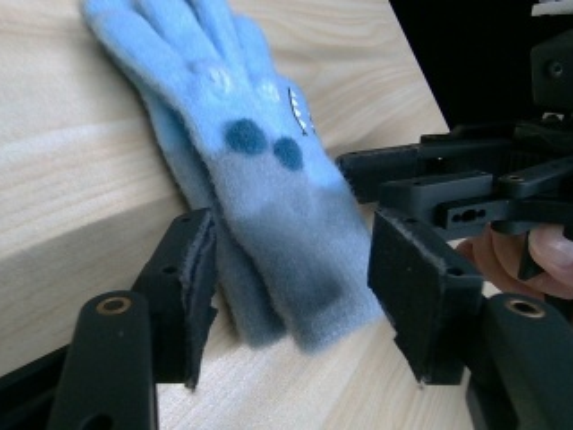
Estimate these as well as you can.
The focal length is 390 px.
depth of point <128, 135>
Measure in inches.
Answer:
4.5 inches.
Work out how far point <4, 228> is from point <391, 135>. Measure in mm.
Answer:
240 millimetres.
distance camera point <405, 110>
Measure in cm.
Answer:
31.2 centimetres.
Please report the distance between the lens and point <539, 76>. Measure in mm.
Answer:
197 millimetres.
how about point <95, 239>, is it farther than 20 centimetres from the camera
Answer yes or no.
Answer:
No.
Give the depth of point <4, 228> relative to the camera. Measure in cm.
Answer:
8.3 centimetres.
